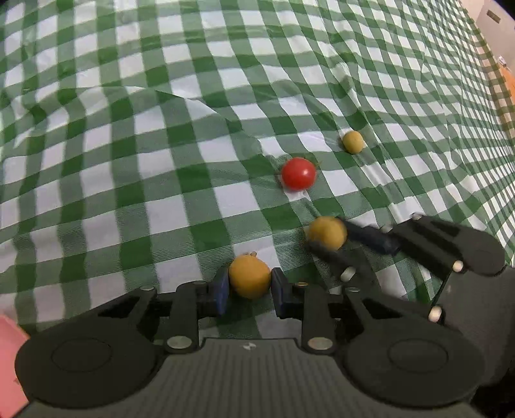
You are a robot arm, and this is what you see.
Operator: Suppose a half-photo thumbnail must exclude the part of the green checked cloth @ x=153, y=123. Which half, right or left, should it show?
Robot: right
Operator: If the robot turns its camera a little to the left, does the green checked cloth @ x=153, y=123 move toward the middle of the view?
Robot: yes
Operator: Moving straight at a fixed speed, which of the red cherry tomato @ x=299, y=171 or the small yellow fruit @ x=249, y=273 would take the camera fewer seconds to touch?
Robot: the small yellow fruit
